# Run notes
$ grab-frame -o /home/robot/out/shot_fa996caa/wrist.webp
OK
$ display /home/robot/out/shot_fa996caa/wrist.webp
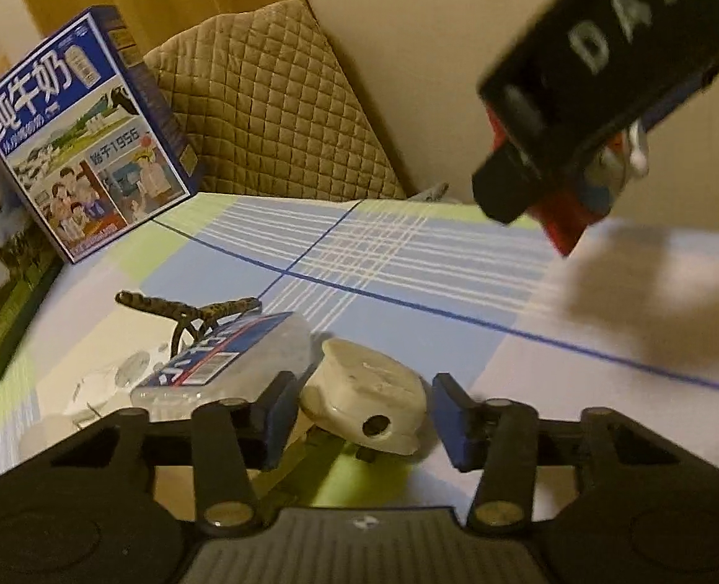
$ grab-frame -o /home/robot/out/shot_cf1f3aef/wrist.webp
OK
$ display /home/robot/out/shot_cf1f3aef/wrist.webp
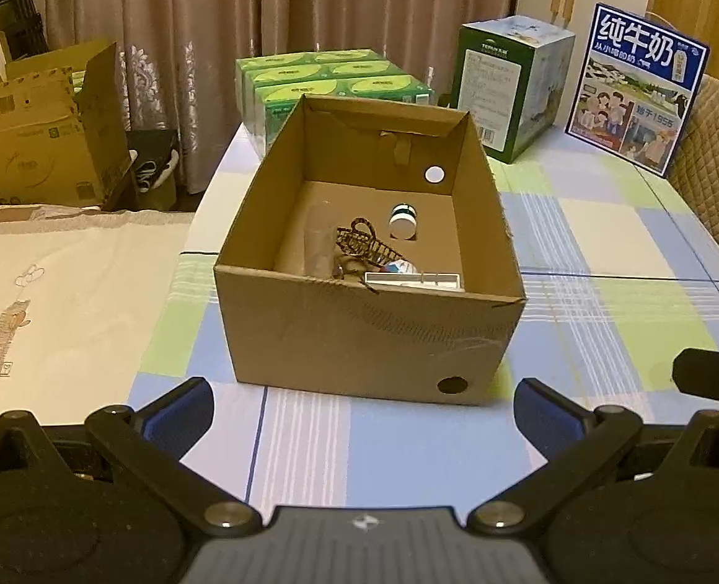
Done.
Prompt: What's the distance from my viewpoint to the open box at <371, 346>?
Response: 33.3cm

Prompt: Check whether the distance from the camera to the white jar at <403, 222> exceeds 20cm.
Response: yep

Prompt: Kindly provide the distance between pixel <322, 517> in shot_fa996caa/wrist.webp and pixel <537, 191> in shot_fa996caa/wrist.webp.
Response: 9.2cm

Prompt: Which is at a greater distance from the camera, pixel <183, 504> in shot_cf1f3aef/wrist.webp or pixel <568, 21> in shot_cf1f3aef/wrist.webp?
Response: pixel <568, 21> in shot_cf1f3aef/wrist.webp

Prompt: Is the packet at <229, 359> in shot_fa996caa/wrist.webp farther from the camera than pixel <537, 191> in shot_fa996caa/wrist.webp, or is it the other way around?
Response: the packet at <229, 359> in shot_fa996caa/wrist.webp

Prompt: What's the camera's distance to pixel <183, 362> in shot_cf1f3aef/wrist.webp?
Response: 39.2cm

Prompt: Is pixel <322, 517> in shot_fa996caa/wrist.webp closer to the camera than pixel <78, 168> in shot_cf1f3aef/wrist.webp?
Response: yep

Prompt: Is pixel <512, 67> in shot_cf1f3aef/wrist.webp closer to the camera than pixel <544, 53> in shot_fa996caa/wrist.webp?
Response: nope

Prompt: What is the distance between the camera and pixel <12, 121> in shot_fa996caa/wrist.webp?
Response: 43.9cm

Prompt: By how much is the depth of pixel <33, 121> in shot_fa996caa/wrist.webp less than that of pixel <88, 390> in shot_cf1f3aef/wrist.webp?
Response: 19.6cm

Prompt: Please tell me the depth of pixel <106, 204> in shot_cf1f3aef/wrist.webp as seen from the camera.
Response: 110.5cm

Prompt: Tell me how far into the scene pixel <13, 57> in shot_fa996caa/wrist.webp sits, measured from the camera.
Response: 63.7cm

